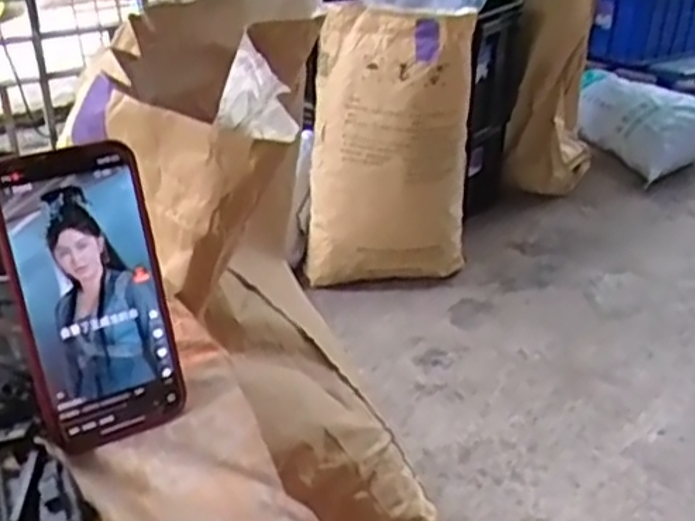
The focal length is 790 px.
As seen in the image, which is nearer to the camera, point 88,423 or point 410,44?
point 88,423

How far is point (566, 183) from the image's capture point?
5.038 feet

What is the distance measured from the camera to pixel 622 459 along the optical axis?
138.7 centimetres

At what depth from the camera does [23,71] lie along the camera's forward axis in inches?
73.32

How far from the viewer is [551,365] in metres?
1.499

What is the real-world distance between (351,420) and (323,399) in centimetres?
4.5

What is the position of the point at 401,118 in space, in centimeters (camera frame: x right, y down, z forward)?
(9.0, -23.7, 132.2)

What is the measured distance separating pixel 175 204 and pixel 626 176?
122.0 cm

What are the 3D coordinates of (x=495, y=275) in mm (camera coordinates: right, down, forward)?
(296, 30, 1581)

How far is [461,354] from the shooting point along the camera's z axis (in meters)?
1.487

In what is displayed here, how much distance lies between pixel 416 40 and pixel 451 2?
13.3 centimetres

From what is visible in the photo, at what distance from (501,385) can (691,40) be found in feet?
2.166

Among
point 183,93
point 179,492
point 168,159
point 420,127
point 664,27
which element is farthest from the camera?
point 420,127

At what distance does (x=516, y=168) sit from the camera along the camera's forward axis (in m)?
1.537

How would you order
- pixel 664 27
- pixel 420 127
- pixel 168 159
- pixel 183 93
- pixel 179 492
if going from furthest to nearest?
pixel 420 127 > pixel 664 27 > pixel 183 93 > pixel 168 159 > pixel 179 492

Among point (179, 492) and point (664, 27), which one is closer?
point (179, 492)

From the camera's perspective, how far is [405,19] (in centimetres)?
123.3

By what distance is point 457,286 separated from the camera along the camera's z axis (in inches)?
61.91

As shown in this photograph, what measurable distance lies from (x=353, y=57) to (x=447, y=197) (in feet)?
1.019

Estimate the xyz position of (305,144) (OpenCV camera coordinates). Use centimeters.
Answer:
(-8.2, -22.5, 152.7)

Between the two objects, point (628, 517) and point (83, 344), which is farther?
point (628, 517)

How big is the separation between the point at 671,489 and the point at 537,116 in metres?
0.691

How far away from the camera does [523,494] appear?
131.8cm
